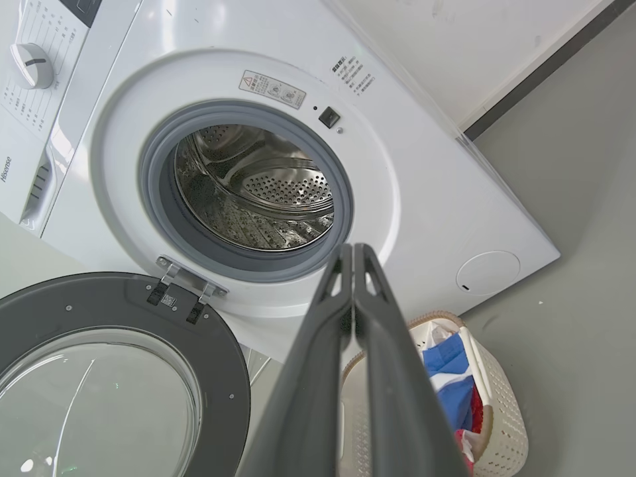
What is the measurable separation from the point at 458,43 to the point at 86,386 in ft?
3.594

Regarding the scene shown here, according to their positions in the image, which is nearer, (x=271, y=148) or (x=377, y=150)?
(x=377, y=150)

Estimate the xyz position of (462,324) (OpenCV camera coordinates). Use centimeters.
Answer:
(21.9, 13.1, 48.1)

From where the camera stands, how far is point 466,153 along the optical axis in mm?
430

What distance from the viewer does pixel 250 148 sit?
87.6cm

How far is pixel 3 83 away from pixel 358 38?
48.6cm

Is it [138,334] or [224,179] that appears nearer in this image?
[138,334]

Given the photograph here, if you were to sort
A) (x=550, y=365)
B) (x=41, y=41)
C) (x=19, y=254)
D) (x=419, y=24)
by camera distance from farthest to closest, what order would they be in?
(x=19, y=254), (x=419, y=24), (x=550, y=365), (x=41, y=41)

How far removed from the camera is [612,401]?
392mm

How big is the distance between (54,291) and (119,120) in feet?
0.923

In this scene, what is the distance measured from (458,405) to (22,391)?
0.619 meters

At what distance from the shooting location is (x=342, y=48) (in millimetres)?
368

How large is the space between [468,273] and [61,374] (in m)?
0.658

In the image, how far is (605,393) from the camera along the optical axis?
404 millimetres

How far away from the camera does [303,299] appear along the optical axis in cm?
66.5

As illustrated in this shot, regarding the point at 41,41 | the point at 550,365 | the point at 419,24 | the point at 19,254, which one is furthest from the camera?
the point at 19,254

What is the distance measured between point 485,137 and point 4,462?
3.998 feet

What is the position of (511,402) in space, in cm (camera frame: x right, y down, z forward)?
(27.6, 23.6, 44.2)

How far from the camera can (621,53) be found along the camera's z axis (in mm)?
680

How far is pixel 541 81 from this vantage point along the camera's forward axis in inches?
34.12

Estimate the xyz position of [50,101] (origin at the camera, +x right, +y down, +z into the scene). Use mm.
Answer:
(-358, -185, 455)

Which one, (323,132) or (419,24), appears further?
(419,24)

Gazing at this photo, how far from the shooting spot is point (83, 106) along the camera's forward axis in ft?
1.477
